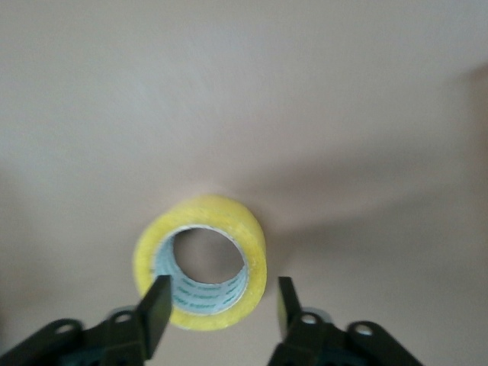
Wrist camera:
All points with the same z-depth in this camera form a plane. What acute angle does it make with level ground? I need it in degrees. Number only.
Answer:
10
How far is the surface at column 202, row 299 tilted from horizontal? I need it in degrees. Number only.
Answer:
82
